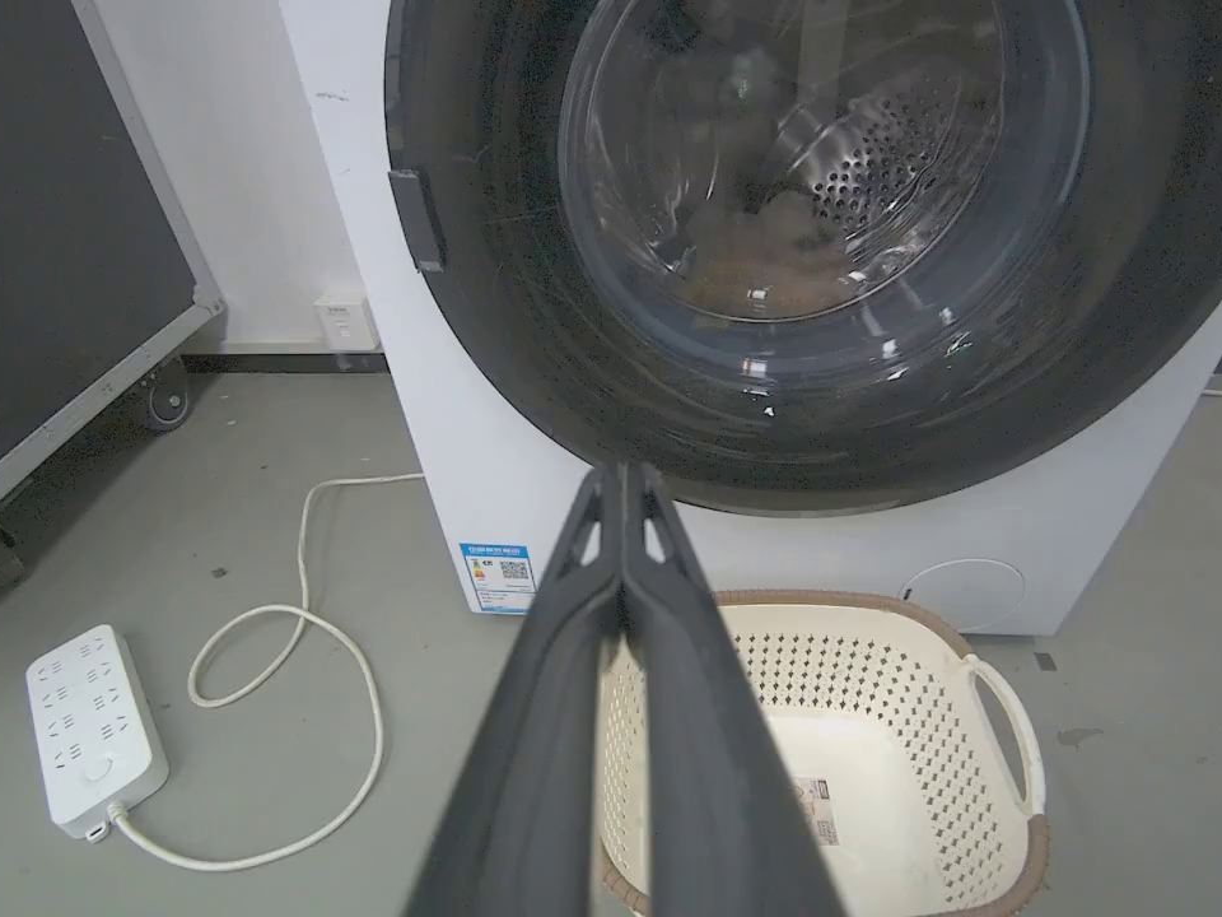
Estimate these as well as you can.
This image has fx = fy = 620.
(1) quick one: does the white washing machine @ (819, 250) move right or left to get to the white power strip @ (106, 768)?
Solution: left
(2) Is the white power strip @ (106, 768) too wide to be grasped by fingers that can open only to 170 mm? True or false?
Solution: false
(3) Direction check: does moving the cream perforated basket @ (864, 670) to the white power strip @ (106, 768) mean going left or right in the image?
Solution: left
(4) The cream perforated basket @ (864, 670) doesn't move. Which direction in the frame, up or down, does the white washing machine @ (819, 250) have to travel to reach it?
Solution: down
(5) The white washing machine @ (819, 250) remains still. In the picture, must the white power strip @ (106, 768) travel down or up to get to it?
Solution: up
